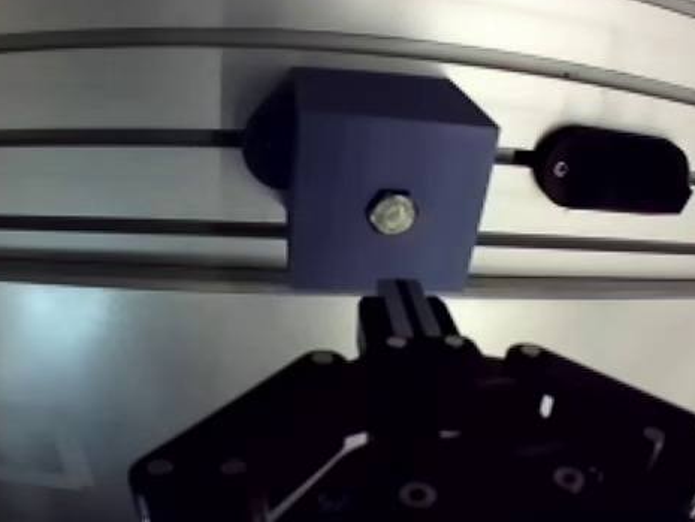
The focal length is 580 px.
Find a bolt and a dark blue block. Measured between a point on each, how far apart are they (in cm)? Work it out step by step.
Bolt: pixel (393, 208), depth ~ 21.4 cm
Dark blue block: pixel (357, 133), depth ~ 20.1 cm
Gap in the image plane ~ 3.0 cm
Depth gap = 21.4 - 20.1 = 1.3 cm
Distance = sqrt(gap in the image plane**2 + depth gap**2) = sqrt(3.0**2 + 1.3**2) = 3.3 cm
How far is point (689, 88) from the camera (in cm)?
26.5
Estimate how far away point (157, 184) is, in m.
0.284
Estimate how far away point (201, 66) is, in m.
0.253
